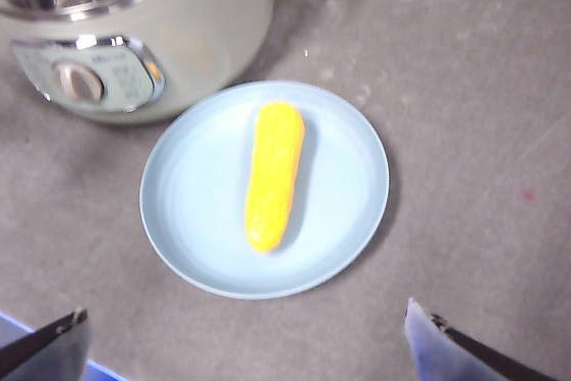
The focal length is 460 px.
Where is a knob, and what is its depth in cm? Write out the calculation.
Location: (78, 82)
Edges: (55, 76), (103, 88)
Apparent span = √((103 − 55)² + (88 − 76)²) = 49 px
Actual span ≈ 3.7 cm
Distance = focal length × actual span / apparent span = 460 × 3.7 / 49 = 34.7 cm
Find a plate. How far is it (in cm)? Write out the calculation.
Location: (196, 172)
Edges: (140, 189), (387, 189)
Apparent span = 387 − 140 = 247 px
Actual span ≈ 20.0 cm
Distance = focal length × actual span / apparent span = 460 × 20.0 / 247 = 37.2 cm
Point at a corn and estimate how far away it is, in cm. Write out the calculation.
Location: (280, 124)
Edges: (250, 174), (295, 179)
Apparent span = √((295 − 250)² + (179 − 174)²) = 45 px
Actual span ≈ 3.5 cm
Distance = focal length × actual span / apparent span = 460 × 3.5 / 45 = 35.8 cm
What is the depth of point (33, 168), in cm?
44.4
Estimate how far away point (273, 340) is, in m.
0.336
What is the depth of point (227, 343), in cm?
34.1
